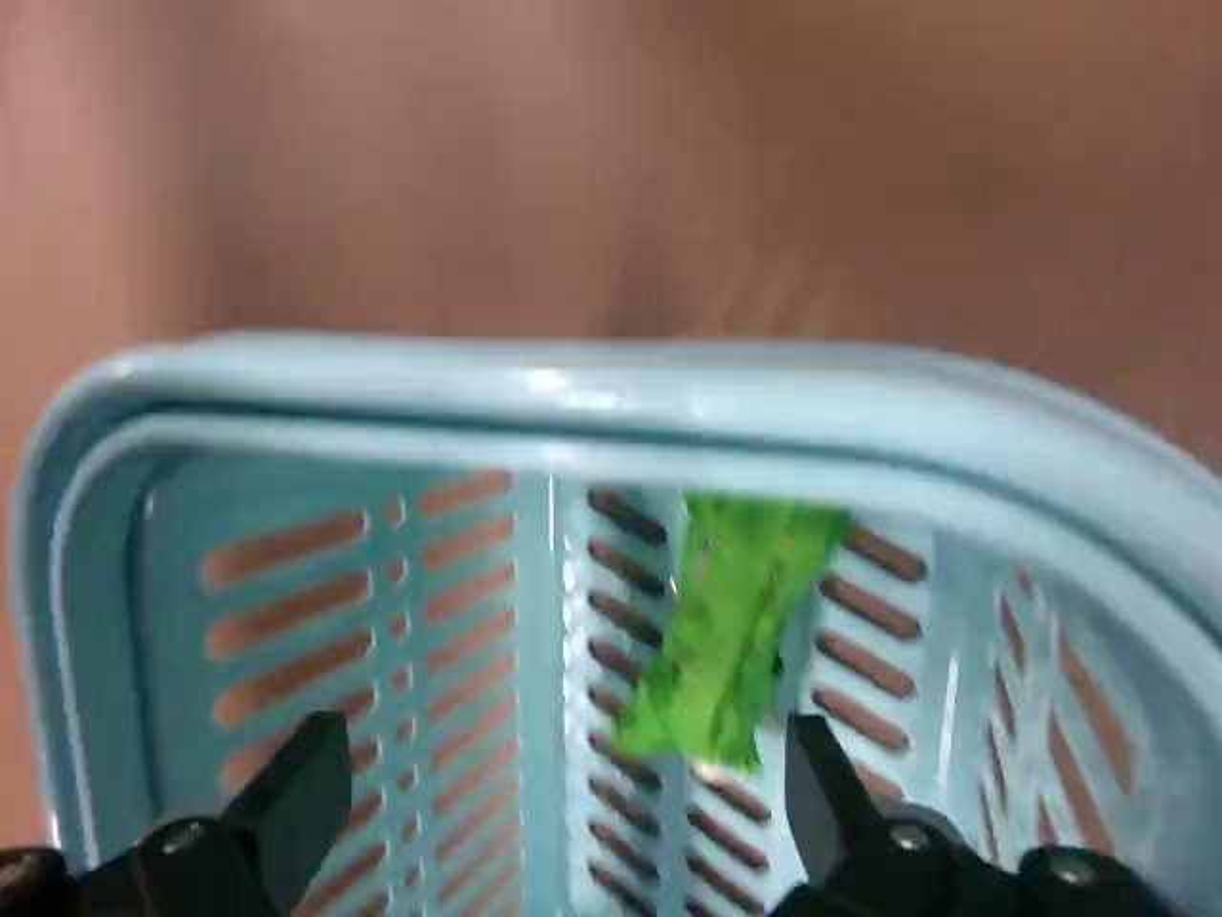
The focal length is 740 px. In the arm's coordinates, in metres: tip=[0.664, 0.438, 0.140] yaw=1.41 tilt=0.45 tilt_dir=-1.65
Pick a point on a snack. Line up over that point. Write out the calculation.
Snack: at (726, 619)
Spot straight below the gripper: (723, 581)
Error right in the picture: about 0.001 m
Error up in the picture: about -0.014 m
Picture right, in the arm's axes = (cos(yaw), sin(yaw)) = (cos(1.41), sin(1.41)) = (0.160, 0.987)
Picture up, in the arm's axes = (-sin(yaw), cos(yaw)) = (-0.987, 0.160)
Move = error right * picture right + error up * picture up = 0.001 * (0.160, 0.987) + (-0.014) * (-0.987, 0.160) = (0.014, -0.001) m
Goal = tip + move = (0.664, 0.438) + (0.014, -0.001) = (0.678, 0.437) m
Length of the move = sqrt(0.014^2 + (-0.001)^2) = 0.014 m
Already lined up (within 0.02 m)? 0.014 < 0.02, so yes
